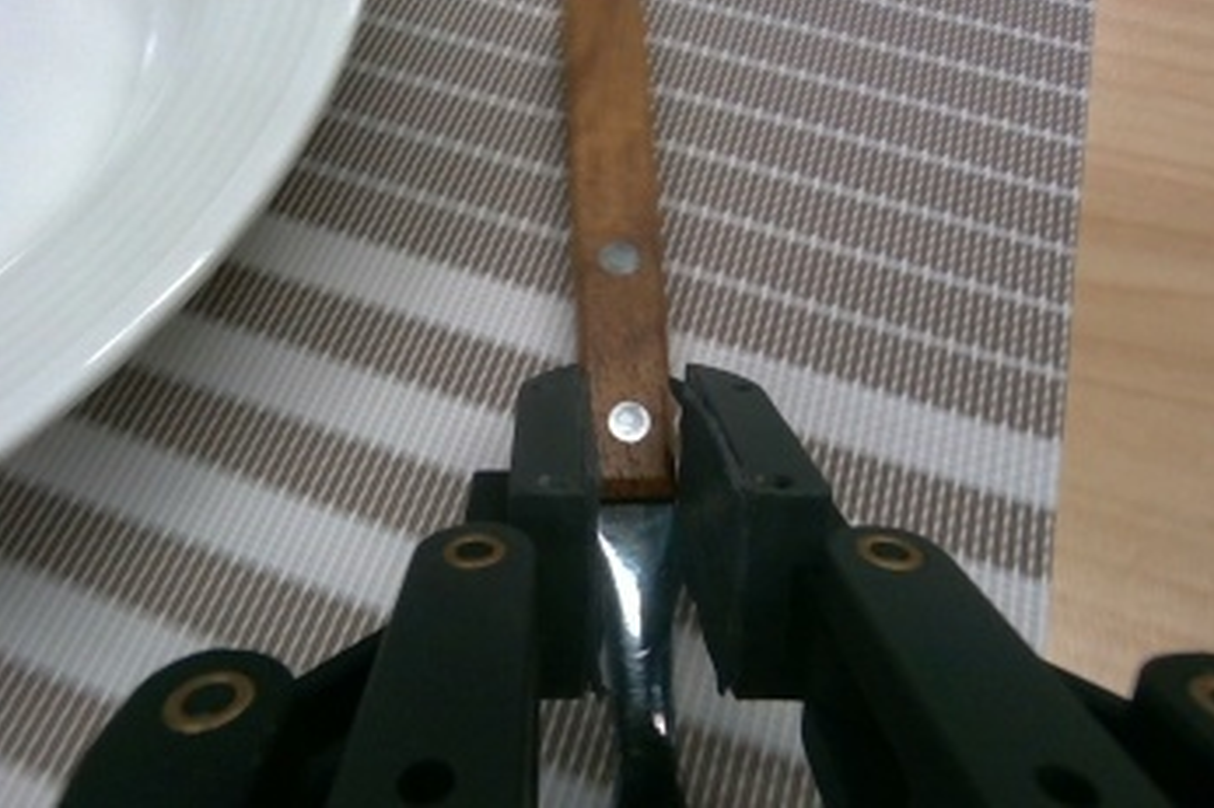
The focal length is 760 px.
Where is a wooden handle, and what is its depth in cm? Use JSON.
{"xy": [610, 99], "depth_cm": 12.1}
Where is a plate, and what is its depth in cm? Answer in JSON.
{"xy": [71, 106], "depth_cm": 13.8}
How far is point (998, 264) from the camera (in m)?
0.131
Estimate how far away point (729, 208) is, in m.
0.136
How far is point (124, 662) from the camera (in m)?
0.105
